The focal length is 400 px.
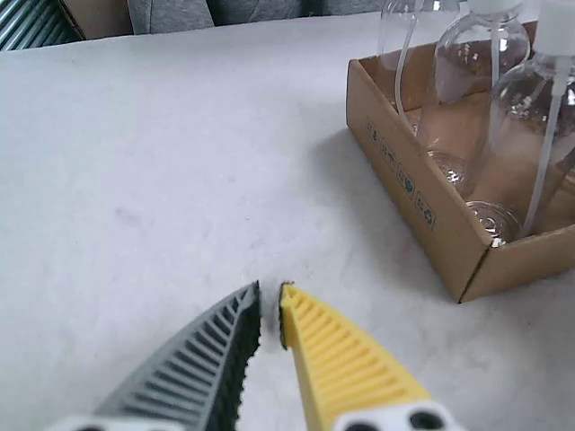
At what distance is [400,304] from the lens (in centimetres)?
23.2

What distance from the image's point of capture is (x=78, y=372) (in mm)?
220

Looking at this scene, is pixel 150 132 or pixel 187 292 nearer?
pixel 187 292

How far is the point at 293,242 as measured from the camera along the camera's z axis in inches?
10.52

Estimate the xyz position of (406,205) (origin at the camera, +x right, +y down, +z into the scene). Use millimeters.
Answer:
(78, -7, 268)

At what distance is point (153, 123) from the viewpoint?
0.37 metres

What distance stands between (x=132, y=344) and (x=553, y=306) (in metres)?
0.24

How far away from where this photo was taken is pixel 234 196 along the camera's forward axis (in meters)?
0.30

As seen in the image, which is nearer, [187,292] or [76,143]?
[187,292]

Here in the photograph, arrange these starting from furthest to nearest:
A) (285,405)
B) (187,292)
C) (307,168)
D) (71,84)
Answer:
1. (71,84)
2. (307,168)
3. (187,292)
4. (285,405)

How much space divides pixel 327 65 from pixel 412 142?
0.20 meters

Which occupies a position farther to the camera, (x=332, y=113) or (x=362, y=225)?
(x=332, y=113)

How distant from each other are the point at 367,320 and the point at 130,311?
0.458ft

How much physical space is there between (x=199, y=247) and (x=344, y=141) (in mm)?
147

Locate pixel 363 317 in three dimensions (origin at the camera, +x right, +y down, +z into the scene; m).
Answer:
(0.042, 0.058, 0.230)

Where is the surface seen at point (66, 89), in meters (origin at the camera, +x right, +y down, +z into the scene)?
(-0.228, -0.130, 0.418)

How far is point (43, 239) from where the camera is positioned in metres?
0.28

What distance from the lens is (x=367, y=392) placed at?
0.09 m

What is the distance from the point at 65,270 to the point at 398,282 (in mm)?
213

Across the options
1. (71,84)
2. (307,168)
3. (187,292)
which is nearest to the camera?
(187,292)

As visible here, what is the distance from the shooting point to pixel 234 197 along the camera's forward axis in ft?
0.98

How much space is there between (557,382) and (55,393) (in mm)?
255

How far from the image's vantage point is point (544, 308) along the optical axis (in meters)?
0.23
